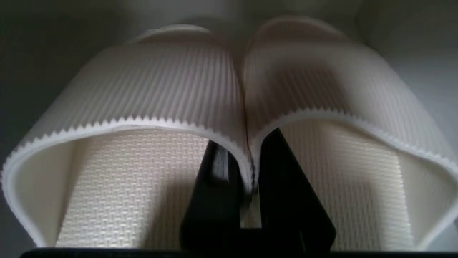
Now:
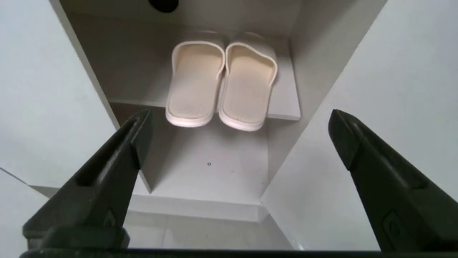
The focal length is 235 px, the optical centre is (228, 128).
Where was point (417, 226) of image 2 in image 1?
on the gripper
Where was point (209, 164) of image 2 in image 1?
out of view
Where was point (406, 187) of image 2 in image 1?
on the gripper
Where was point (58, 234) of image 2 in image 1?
on the gripper
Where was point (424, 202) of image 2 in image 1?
on the gripper
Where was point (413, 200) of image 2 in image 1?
on the gripper
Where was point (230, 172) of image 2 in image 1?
out of view
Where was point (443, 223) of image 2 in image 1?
on the gripper
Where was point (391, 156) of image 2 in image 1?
on the gripper
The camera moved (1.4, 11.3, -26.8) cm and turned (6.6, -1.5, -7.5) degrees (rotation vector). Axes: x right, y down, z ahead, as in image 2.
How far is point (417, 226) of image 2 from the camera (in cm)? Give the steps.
Same point in image 1: it moves with the camera, so can't triangulate
Depth ≈ 6.9 cm
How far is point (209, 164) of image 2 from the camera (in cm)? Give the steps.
Same point in image 1: out of view, so can't triangulate
Depth ≈ 54.2 cm
